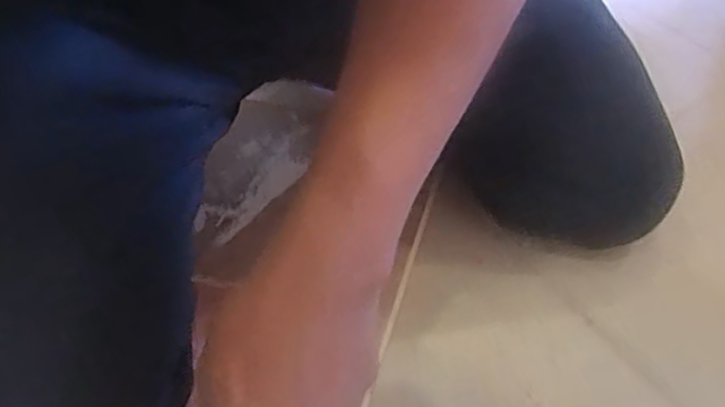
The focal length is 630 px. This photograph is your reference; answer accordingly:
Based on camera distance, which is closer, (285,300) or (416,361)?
(285,300)

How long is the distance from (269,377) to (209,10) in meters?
0.197

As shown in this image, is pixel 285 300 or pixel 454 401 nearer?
pixel 285 300

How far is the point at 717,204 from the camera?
0.597m

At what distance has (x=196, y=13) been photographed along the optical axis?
34.6 centimetres

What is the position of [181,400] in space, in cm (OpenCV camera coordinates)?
(-10.2, 11.2, 35.3)

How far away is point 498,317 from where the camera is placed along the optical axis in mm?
491

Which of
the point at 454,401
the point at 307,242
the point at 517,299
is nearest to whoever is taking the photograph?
the point at 307,242

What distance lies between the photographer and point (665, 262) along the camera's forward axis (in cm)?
52.7

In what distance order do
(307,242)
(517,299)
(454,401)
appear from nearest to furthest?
(307,242)
(454,401)
(517,299)

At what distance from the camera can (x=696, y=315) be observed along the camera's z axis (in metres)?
0.486

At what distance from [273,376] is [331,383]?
28 mm

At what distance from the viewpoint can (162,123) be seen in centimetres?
34.7

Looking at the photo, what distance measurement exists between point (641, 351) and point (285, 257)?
32.3 centimetres

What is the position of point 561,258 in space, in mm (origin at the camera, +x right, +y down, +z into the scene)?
(169, 47, 528)

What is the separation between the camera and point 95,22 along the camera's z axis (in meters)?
0.334

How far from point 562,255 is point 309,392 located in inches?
12.53

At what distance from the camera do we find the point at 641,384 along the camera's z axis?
17.54 inches

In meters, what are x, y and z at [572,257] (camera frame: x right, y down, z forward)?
(0.179, 0.047, 0.529)

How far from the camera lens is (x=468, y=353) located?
0.469 meters

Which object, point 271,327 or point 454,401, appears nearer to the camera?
point 271,327

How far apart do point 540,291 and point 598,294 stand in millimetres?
47

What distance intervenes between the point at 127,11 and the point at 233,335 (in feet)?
0.593
